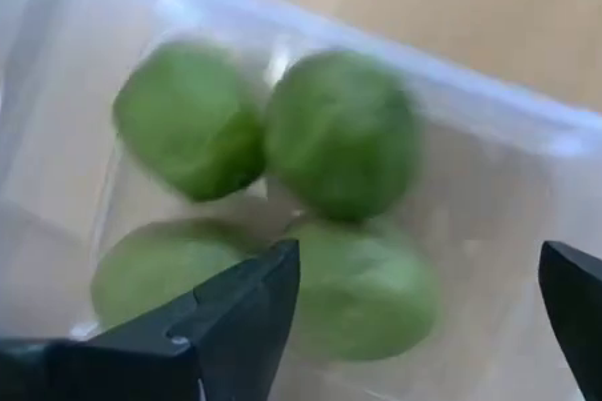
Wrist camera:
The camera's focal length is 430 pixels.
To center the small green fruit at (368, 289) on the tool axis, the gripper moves 1.0 centimetres left and 2.1 centimetres down.
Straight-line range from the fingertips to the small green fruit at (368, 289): 2.9 centimetres.
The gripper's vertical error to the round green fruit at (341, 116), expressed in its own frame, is 3.3 centimetres up.
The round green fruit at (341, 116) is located 4.3 centimetres from the end effector's fingertips.
